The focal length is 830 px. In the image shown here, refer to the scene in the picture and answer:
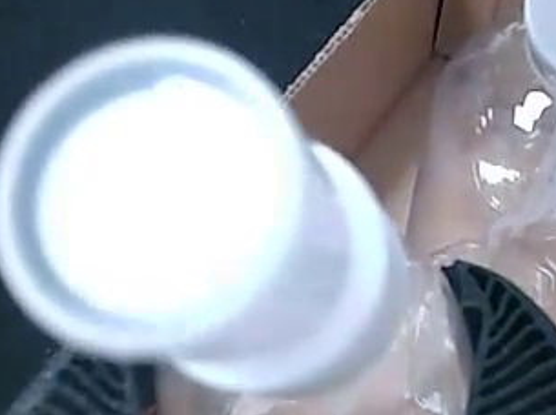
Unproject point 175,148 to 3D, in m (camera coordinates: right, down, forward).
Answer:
(-0.009, -0.005, 0.073)

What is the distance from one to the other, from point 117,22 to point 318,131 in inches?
3.38

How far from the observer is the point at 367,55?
0.664ft

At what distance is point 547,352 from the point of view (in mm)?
104

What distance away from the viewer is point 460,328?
0.110 m

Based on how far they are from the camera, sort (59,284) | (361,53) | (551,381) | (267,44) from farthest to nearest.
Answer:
(267,44) > (361,53) > (551,381) > (59,284)

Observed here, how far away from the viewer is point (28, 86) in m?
0.245

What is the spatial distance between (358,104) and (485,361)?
0.392 feet

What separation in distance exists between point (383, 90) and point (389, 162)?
21mm

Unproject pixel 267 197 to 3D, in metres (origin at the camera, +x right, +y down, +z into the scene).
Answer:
(-0.001, -0.001, 0.071)

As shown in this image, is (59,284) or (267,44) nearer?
(59,284)

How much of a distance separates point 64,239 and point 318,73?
4.79 inches

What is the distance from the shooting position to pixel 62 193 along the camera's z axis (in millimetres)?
74

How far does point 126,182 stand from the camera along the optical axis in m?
0.073

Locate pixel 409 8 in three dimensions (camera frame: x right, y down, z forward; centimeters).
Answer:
(3.3, -5.1, 20.7)

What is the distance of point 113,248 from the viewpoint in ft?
0.236

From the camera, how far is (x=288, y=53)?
243 millimetres

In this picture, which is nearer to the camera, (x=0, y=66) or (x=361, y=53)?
(x=361, y=53)

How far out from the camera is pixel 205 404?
0.103m

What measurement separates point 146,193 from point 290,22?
18.4 cm

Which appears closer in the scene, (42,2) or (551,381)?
(551,381)

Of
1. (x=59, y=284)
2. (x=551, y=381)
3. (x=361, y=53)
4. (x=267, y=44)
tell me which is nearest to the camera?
(x=59, y=284)
